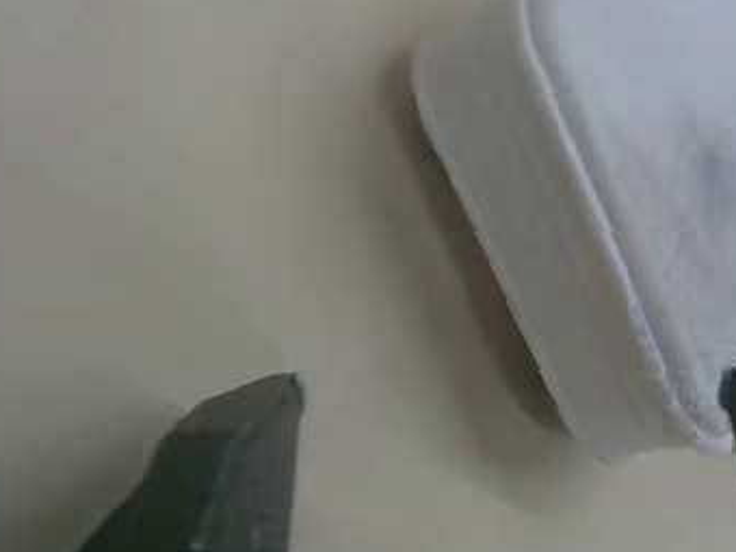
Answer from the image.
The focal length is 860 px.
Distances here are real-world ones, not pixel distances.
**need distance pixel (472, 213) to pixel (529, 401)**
3.5cm

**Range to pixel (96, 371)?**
9.6cm

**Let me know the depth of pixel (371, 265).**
13.2cm

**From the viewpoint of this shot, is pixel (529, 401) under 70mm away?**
Nope

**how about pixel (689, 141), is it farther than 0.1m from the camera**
Yep

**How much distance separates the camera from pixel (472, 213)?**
13.4cm

